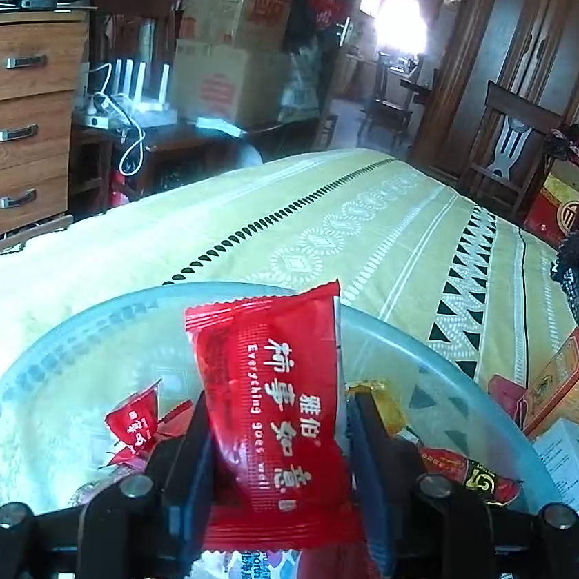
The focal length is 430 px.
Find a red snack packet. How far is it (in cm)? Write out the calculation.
Pixel: (269, 355)
Opposite edges: (210, 425), (337, 413)
Size in pixels = √((337 - 210)² + (425 - 413)²) = 128 px
Actual size ≈ 3.2 cm
Depth = focal length × actual size / size in pixels = 430 × 3.2 / 128 = 10.8 cm
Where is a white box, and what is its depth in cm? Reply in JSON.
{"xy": [575, 455], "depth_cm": 24.9}
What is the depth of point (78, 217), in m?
1.240
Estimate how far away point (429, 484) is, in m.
0.075
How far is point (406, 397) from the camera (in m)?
0.324
